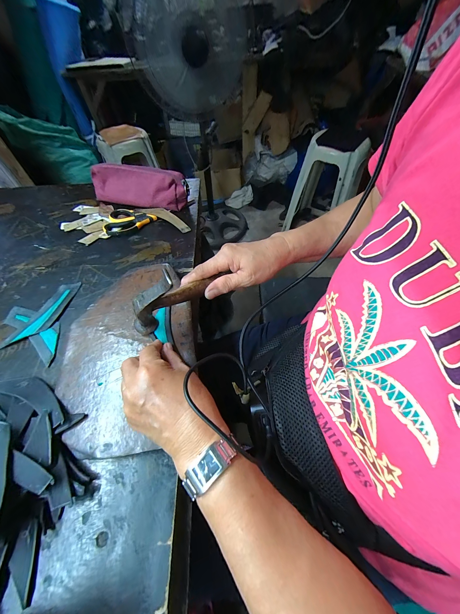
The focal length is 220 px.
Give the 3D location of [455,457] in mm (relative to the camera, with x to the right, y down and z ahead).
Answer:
(114, 76, 114)

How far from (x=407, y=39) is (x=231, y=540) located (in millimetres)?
1739

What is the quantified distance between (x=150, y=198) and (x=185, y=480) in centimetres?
50.8

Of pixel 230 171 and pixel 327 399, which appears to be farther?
pixel 230 171

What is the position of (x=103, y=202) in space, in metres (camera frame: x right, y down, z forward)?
(-0.301, -0.247, 0.534)

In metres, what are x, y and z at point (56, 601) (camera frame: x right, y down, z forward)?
(-0.147, 0.248, 0.190)

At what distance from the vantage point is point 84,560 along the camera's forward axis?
203 millimetres

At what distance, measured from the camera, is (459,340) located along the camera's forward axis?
0.124 meters

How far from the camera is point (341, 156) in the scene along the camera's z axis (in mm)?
1038

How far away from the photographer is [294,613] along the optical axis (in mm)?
138

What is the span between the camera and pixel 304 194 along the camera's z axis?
4.616 ft

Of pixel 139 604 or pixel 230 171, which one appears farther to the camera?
pixel 230 171

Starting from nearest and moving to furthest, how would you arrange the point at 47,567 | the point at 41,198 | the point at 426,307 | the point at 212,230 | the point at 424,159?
the point at 426,307 < the point at 424,159 < the point at 47,567 < the point at 41,198 < the point at 212,230

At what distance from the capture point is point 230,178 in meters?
1.647

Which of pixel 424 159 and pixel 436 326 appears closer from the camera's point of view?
pixel 436 326

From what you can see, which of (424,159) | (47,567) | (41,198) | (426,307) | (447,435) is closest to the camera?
(447,435)

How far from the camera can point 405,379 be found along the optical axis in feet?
0.464

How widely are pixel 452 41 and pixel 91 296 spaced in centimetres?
164.1

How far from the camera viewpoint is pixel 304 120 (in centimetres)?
145.1

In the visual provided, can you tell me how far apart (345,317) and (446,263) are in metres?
0.075

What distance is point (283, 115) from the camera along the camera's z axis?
1.412 meters

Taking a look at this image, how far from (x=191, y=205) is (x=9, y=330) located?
0.407 m

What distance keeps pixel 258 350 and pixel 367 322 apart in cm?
23.4
